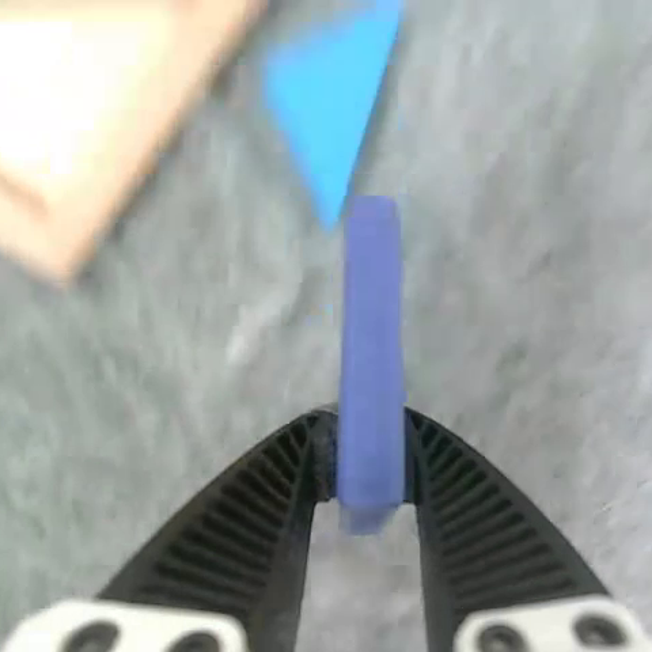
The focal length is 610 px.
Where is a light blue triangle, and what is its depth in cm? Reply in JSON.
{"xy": [326, 93], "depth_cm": 14.0}
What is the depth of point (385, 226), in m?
0.14
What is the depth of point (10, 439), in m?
0.15
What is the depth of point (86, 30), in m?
0.12
